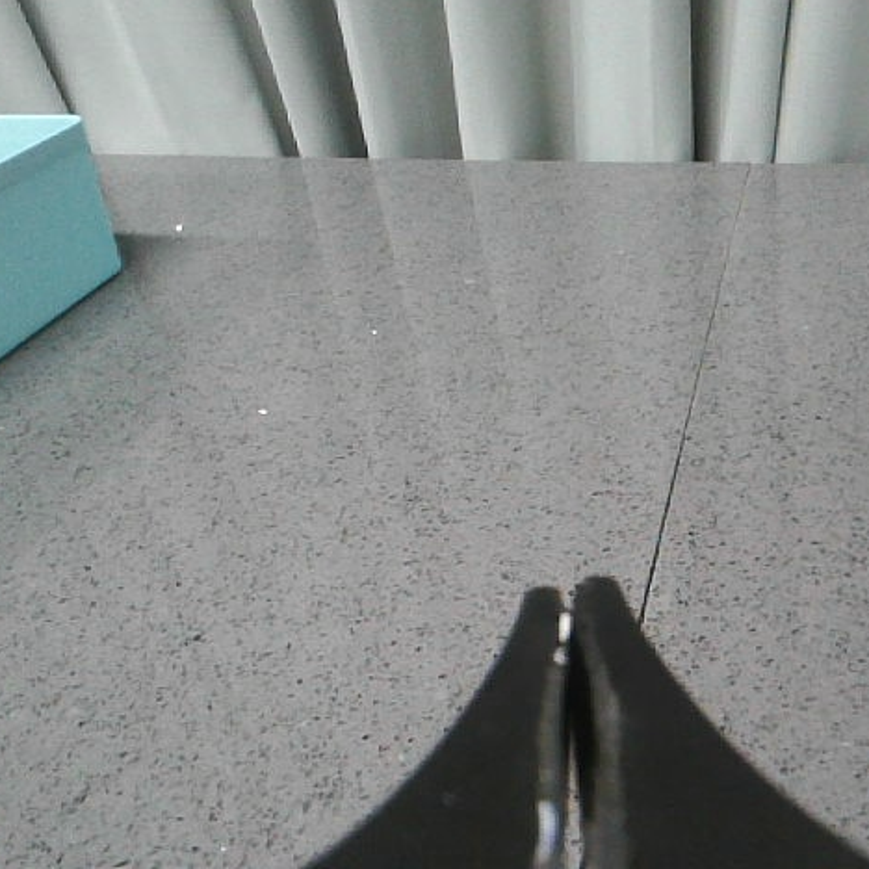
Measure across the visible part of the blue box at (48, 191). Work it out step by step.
Real size ≈ 13.0 cm
Edges: (48, 116), (48, 322)
Size in the image = 322 − 116 = 206 px
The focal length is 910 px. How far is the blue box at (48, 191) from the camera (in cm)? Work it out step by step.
Depth = focal length × real size / size in the image = 910 × 13.0 / 206 = 57.4 cm
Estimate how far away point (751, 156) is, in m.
0.68
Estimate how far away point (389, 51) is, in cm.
73.3
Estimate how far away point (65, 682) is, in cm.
34.2
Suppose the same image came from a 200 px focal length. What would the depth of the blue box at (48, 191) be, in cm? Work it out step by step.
Depth = focal length × real size / size in the image = 200 × 13.0 / 206 = 12.6 cm
